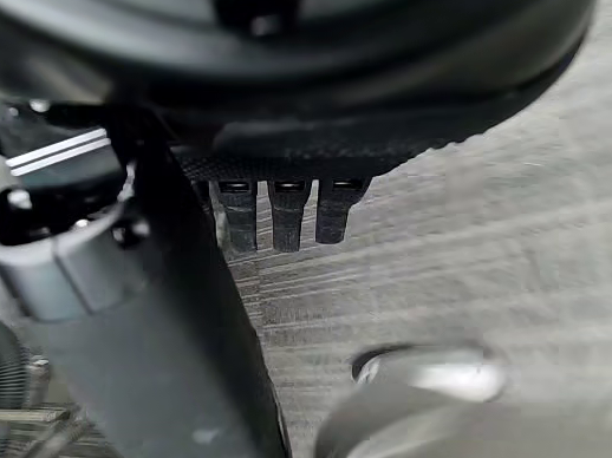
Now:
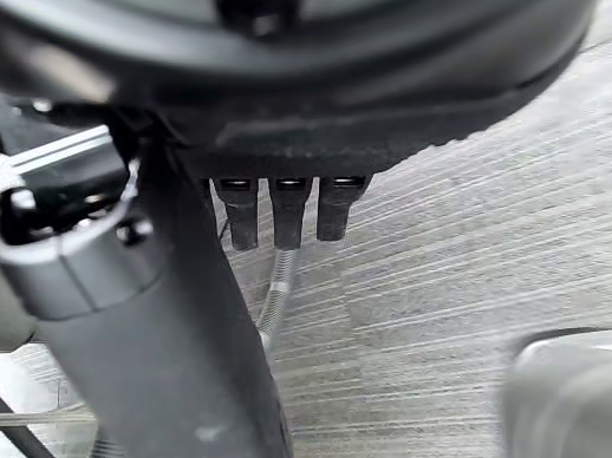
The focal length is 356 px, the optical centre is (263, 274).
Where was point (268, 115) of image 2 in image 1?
on the gripper
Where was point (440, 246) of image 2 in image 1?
[354, 254]
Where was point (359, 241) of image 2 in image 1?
hidden
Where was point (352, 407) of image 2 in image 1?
hidden
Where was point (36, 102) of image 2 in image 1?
on the gripper
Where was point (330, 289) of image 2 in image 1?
[254, 282]
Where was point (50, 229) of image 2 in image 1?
on the gripper
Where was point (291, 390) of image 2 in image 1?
hidden
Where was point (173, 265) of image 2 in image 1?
on the gripper
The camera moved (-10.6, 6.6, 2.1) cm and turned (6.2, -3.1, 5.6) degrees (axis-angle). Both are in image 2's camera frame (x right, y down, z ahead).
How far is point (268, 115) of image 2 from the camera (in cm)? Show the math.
Match in image 1: it moves with the camera, so can't triangulate
Estimated depth: about 4.9 cm
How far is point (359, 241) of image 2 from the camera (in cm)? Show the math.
Match in image 1: hidden, so can't triangulate
Estimated depth: about 70.3 cm
